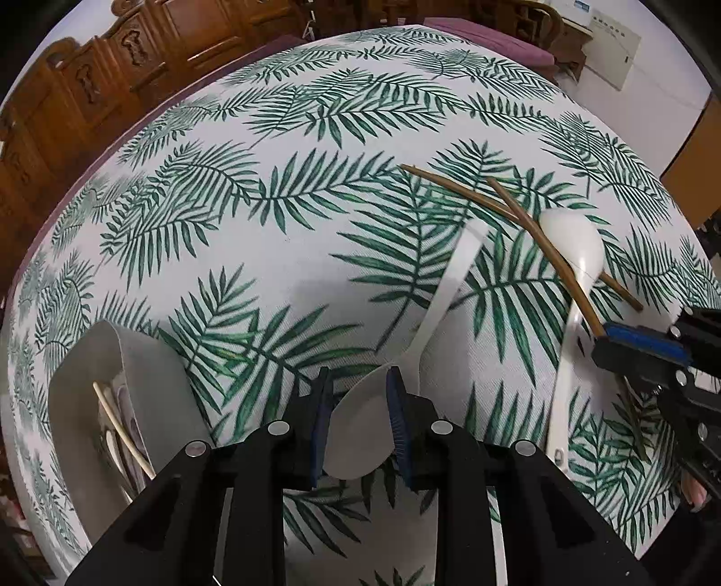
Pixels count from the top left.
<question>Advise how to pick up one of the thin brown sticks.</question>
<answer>Pinch it gently around the middle.</answer>
<question>Of the spot at (316,226) and the long white spoon at (444,293), which one is farther from the camera? Answer in a sentence.</question>
<answer>Ranking the long white spoon at (444,293) and the spot at (316,226) by depth, the farther comes out as the spot at (316,226).</answer>
<question>How far off is the surface at (286,320) from the spot at (316,226)? Answer in a sentence.</question>
<answer>From the spot at (316,226) to the surface at (286,320) it is 2.5 inches.</answer>
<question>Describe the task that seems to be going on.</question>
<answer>Two grippers seem to be picking up and sorting utensils.</answer>
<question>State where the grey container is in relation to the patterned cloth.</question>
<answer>The grey container is sitting on top of the patterned cloth.</answer>
<question>How far does the grey metal tray at (148,388) lie from the point of view of this shot? Answer in a sentence.</question>
<answer>The z-distance from the camera to the grey metal tray at (148,388) is 3.9 inches.</answer>
